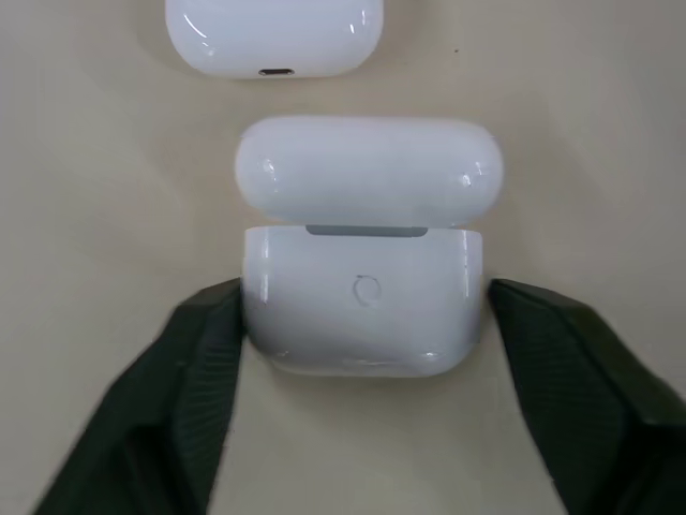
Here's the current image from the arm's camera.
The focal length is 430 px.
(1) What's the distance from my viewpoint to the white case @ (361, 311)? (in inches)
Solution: 3 inches, roughly.
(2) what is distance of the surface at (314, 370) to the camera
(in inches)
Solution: 3 inches from the camera.
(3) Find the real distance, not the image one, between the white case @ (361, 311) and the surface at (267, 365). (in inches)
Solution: Somewhere around 1 inch.
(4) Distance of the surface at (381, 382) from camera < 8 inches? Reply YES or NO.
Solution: YES.
